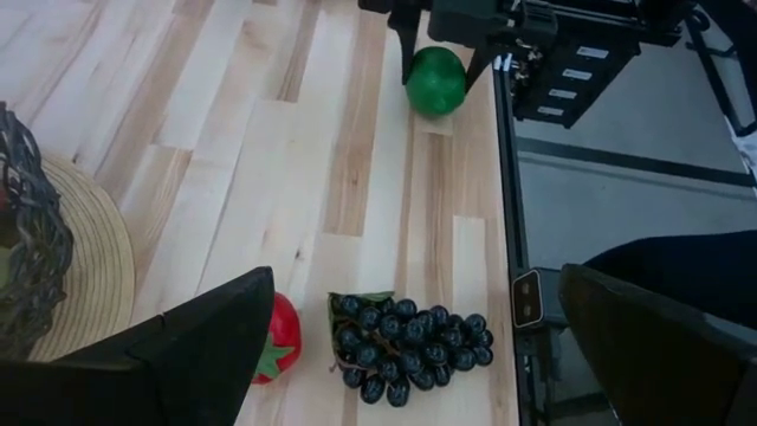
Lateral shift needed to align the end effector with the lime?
right: 1.8 inches

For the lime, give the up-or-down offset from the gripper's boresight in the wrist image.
up: 1.5 inches

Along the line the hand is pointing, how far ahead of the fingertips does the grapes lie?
5.1 inches

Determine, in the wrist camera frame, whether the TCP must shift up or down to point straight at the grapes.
down

